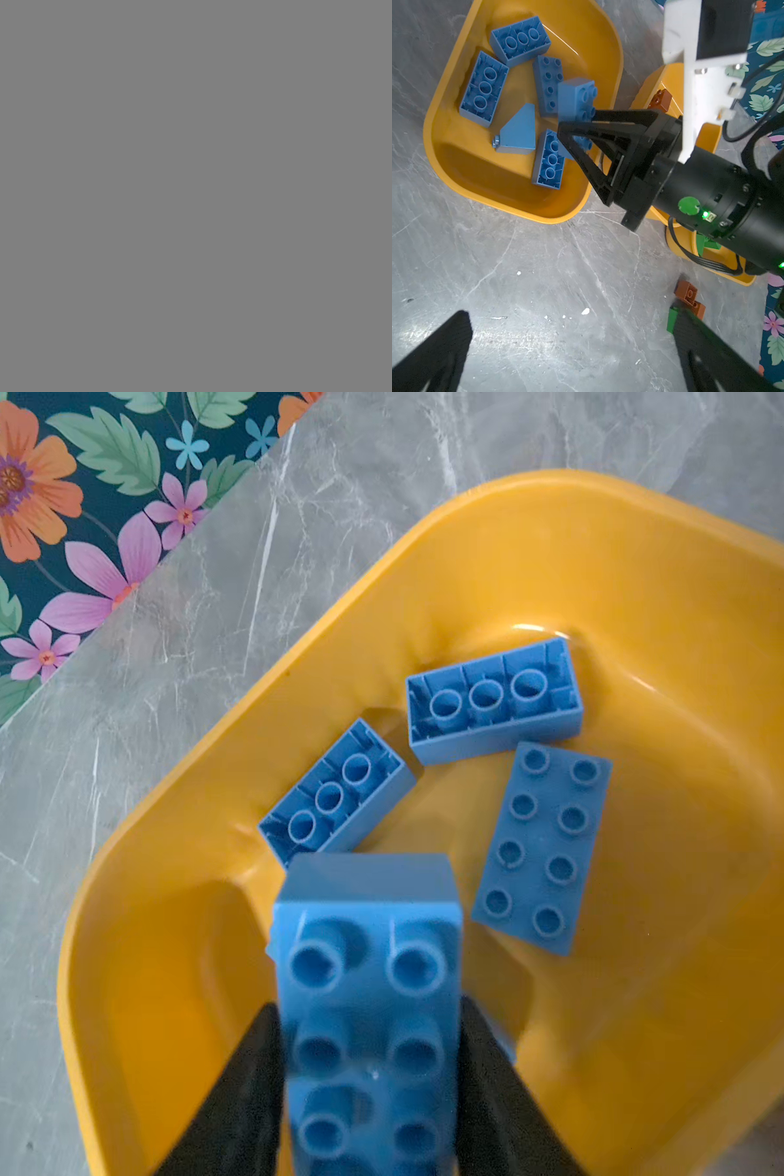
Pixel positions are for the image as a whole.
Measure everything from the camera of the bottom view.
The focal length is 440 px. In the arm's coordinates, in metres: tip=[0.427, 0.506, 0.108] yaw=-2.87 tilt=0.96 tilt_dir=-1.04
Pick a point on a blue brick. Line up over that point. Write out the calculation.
Blue brick: at (371, 928)
Going straight down, the gripper lands at: (352, 1020)
Error right in the image ≈ 0.013 m
Error up in the image ≈ 0.014 m
Image right, in the arm's axes = (cos(yaw), sin(yaw)) = (cos(-2.87), sin(-2.87)) = (-0.963, -0.268)
Image up, in the arm's axes = (-sin(yaw), cos(yaw)) = (0.268, -0.963)
Move = error right · image right + error up · image up = 0.013 · (-0.963, -0.268) + 0.014 · (0.268, -0.963) = (-0.009, -0.017) m
Goal = tip + move = (0.427, 0.506) + (-0.009, -0.017) = (0.418, 0.489) m
Length of the move = √((-0.009)² + (-0.017)²) = 0.019 m
Lined up already (within 0.02 m)? 0.019 < 0.02, so yes
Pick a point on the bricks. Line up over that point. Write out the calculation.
Bricks: at (542, 846)
Going straight down, the gripper lands at: (352, 1020)
Error right in the image ≈ 0.047 m
Error up in the image ≈ 0.047 m
Image right, in the arm's axes = (cos(yaw), sin(yaw)) = (cos(-2.87), sin(-2.87)) = (-0.963, -0.268)
Image up, in the arm's axes = (-sin(yaw), cos(yaw)) = (0.268, -0.963)
Move = error right · image right + error up · image up = 0.047 · (-0.963, -0.268) + 0.047 · (0.268, -0.963) = (-0.033, -0.058) m
Goal = tip + move = (0.427, 0.506) + (-0.033, -0.058) = (0.394, 0.448) m
Length of the move = √((-0.033)² + (-0.058)²) = 0.067 m
Lined up already (within 0.02 m)? 0.067 ≥ 0.02, so no
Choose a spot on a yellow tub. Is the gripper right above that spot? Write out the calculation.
Yellow tub: at (721, 630)
Going straight down, the gripper lands at: (352, 1020)
Error right in the image ≈ 0.107 m
Error up in the image ≈ 0.098 m
Image right, in the arm's axes = (cos(yaw), sin(yaw)) = (cos(-2.87), sin(-2.87)) = (-0.963, -0.268)
Image up, in the arm's axes = (-sin(yaw), cos(yaw)) = (0.268, -0.963)
Move = error right · image right + error up · image up = 0.107 · (-0.963, -0.268) + 0.098 · (0.268, -0.963) = (-0.077, -0.123) m
Goal = tip + move = (0.427, 0.506) + (-0.077, -0.123) = (0.350, 0.383) m
Length of the move = √((-0.077)² + (-0.123)²) = 0.145 m
Lined up (within 0.02 m)? 0.145 ≥ 0.02, so no
